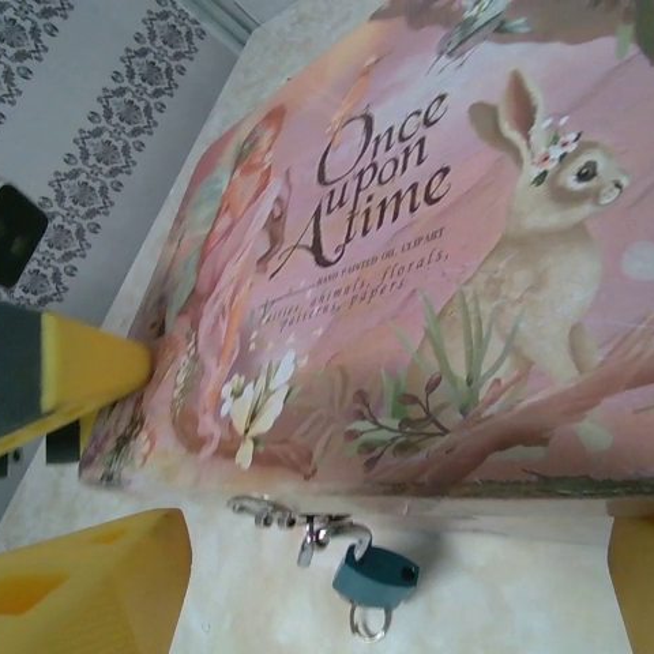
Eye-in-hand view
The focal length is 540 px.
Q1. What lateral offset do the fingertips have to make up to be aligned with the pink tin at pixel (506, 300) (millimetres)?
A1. 20 millimetres to the right or so.

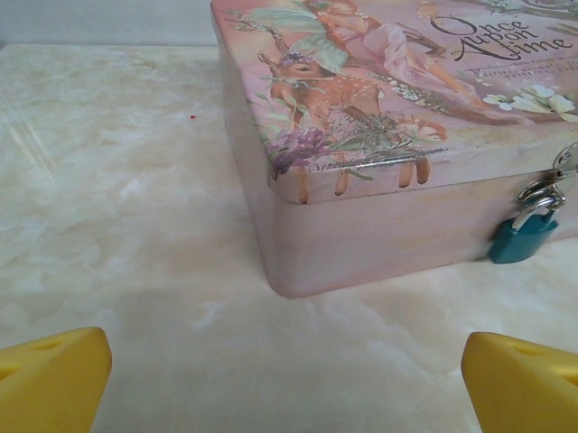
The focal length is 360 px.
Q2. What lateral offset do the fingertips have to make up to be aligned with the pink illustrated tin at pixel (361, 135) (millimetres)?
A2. 27 millimetres to the right or so.

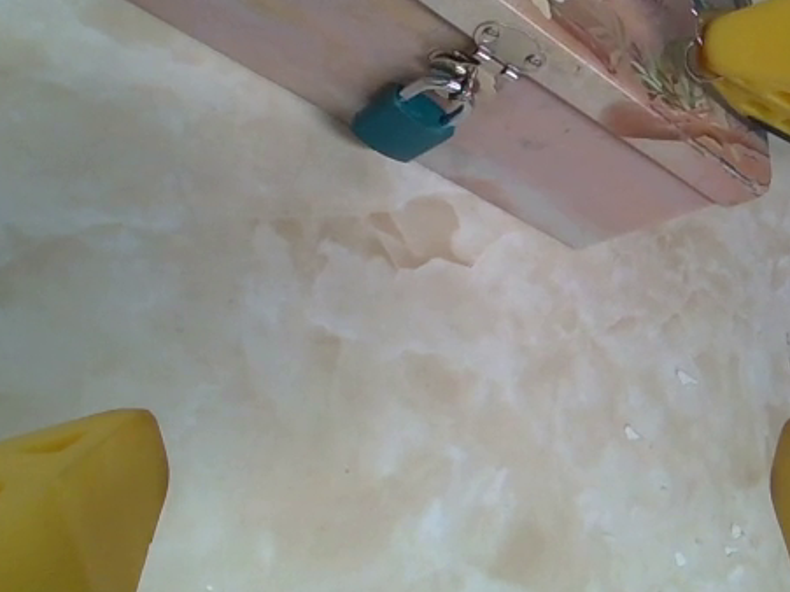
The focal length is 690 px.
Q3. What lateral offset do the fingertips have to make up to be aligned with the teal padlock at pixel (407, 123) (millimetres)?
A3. 19 millimetres to the left or so.

